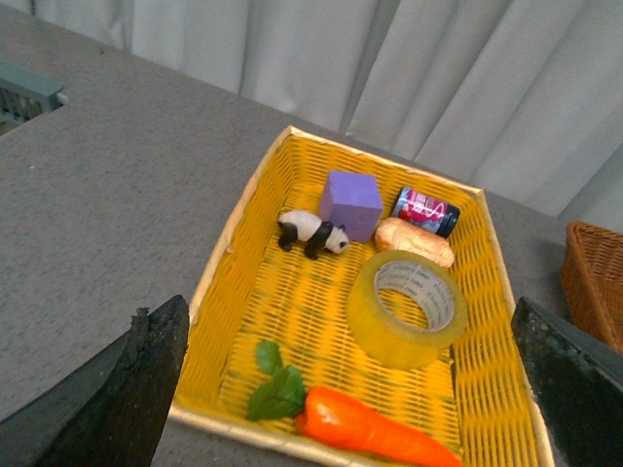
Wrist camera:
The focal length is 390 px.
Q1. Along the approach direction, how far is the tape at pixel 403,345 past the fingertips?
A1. 169 millimeters

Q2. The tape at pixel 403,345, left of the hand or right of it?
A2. Right

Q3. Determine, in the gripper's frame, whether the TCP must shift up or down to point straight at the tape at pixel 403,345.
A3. Down

